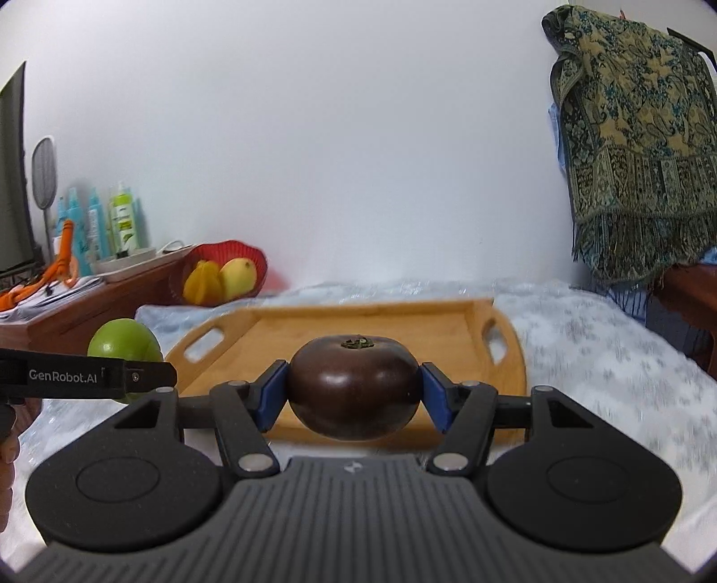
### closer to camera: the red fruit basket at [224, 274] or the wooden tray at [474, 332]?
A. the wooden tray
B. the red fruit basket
A.

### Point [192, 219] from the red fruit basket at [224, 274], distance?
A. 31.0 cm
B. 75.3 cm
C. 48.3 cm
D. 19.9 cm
A.

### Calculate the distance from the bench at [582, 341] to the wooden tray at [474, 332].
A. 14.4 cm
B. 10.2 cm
A.

